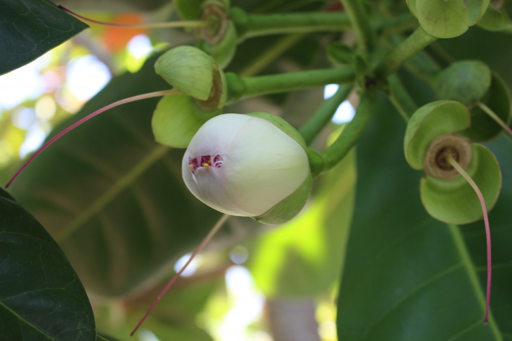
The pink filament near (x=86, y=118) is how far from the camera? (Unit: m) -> 0.362 m.
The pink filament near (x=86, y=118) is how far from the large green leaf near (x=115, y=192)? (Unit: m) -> 0.260 m.
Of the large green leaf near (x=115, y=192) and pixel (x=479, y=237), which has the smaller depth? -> Pixel (x=479, y=237).
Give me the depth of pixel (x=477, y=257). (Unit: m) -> 0.493 m.
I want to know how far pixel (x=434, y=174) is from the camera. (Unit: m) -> 0.420 m.
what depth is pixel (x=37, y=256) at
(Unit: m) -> 0.377 m.
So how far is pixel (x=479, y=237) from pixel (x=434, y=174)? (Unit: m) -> 0.103 m.
